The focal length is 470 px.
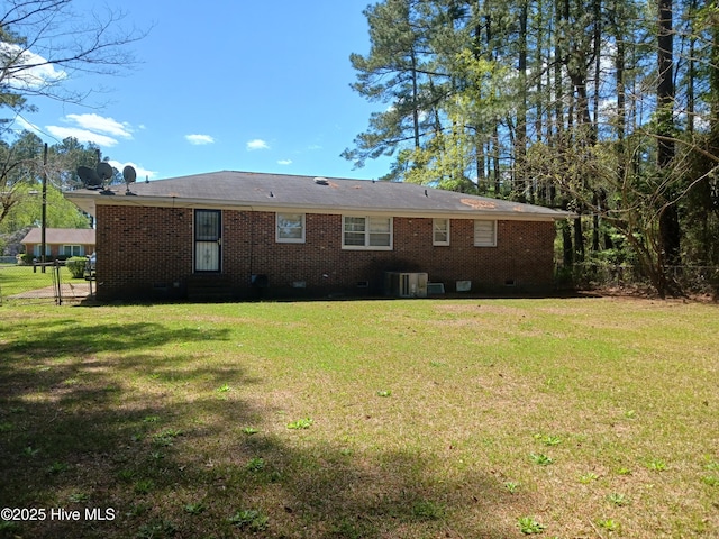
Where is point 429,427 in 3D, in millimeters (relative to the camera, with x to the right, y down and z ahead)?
(577, 1298, 3893)

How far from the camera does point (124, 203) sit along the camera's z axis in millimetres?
12844

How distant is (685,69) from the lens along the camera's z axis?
23.5 meters

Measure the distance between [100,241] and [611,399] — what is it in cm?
1253

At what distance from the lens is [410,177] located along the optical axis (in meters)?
28.7

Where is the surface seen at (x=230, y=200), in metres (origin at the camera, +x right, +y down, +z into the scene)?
(-3.68, -1.98, 13.55)

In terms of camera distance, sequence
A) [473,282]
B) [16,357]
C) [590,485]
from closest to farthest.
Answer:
[590,485]
[16,357]
[473,282]

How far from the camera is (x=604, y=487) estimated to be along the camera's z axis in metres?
2.94

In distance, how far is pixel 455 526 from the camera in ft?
8.21

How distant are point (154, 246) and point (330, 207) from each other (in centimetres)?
522

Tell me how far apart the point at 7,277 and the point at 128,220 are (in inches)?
680

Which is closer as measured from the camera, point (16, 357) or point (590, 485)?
point (590, 485)

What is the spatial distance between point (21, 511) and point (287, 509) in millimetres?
1411

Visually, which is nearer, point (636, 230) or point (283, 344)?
point (283, 344)

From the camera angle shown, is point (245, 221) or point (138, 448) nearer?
point (138, 448)

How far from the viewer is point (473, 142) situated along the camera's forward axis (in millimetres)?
23484

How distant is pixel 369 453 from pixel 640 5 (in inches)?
954

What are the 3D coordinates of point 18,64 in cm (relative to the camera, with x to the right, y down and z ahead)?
(-627, -377, 871)

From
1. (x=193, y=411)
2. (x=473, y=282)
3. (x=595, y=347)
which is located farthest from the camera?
(x=473, y=282)

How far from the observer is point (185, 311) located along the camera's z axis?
10.6m

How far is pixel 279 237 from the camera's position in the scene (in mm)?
14531

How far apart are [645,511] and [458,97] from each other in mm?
25637

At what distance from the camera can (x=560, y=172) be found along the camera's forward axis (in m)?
16.4
